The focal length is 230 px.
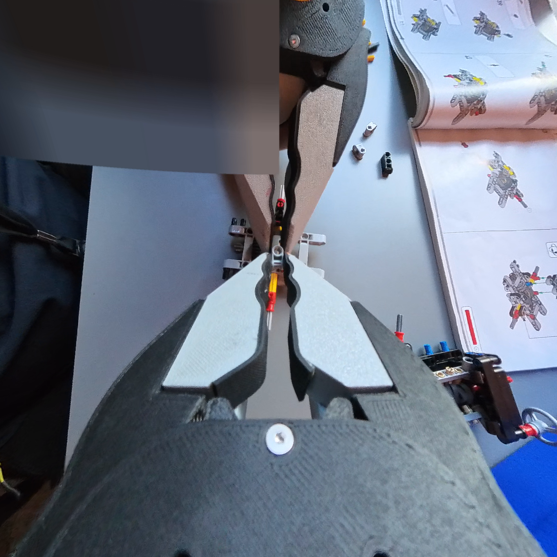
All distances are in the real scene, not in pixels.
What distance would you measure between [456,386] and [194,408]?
20.4 centimetres

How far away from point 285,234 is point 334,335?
0.085 metres

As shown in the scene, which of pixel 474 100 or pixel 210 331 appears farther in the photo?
pixel 474 100

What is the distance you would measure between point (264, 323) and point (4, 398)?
11.95 inches

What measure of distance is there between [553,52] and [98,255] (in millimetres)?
544

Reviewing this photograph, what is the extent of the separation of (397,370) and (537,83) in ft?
1.187

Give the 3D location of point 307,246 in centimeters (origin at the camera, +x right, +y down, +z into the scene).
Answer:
(2.6, -2.9, 20.6)

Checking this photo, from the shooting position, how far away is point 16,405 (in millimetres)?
238

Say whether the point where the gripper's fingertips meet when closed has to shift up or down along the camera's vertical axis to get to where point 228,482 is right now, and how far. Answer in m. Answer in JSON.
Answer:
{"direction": "down", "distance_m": 0.052}

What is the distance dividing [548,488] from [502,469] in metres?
0.033

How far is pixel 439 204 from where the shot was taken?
0.783ft

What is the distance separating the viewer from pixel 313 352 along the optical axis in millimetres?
74

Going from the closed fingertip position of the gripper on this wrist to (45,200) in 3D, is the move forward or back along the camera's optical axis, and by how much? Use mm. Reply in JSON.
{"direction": "forward", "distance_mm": 81}

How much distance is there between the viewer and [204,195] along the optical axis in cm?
22.8

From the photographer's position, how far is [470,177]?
24.9cm

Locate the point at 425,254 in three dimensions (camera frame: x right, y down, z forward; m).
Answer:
(0.146, -0.024, 0.233)

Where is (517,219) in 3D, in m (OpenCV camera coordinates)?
(0.248, -0.062, 0.243)

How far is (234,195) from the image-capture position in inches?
9.08

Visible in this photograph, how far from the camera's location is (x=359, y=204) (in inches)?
9.40

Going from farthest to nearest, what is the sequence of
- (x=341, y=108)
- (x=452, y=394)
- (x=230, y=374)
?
(x=452, y=394)
(x=341, y=108)
(x=230, y=374)

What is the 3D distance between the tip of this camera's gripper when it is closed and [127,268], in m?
0.145

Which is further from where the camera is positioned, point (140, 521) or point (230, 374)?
point (230, 374)

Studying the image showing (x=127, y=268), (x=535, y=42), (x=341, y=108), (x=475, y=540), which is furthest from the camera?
(x=535, y=42)

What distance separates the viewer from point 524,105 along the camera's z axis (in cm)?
23.9

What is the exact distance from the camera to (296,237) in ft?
0.497

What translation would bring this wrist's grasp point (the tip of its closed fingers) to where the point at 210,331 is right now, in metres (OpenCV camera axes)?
(-0.023, 0.032, -0.071)
